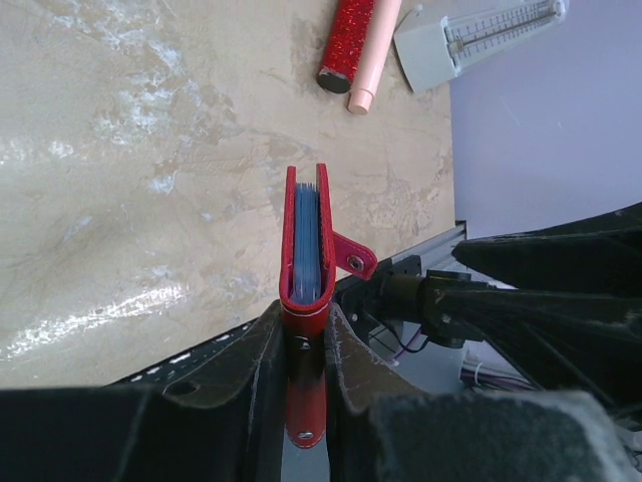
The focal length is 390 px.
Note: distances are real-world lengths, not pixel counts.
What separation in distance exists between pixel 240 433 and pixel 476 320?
0.136 meters

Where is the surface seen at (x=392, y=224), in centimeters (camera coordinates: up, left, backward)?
(2.9, -9.5, -57.3)

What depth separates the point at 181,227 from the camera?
32.3 cm

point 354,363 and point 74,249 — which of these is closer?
point 354,363

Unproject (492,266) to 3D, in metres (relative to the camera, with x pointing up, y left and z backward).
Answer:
(-0.012, -0.086, -0.204)

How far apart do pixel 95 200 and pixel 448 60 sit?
1.541 ft

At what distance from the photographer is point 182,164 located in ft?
1.051

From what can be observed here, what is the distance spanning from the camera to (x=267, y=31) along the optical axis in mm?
378

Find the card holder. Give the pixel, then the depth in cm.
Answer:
(306, 251), 12.7 cm

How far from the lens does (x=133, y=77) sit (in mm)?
287

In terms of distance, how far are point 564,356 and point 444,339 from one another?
0.291 metres

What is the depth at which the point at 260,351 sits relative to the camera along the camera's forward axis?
0.312 ft

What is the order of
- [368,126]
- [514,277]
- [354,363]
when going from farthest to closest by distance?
[368,126]
[514,277]
[354,363]

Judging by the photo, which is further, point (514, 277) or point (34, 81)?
point (34, 81)

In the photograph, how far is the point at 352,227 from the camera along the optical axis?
500mm

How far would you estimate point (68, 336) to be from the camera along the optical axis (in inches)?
10.42

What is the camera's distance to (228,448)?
0.064 meters

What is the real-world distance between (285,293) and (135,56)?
268mm
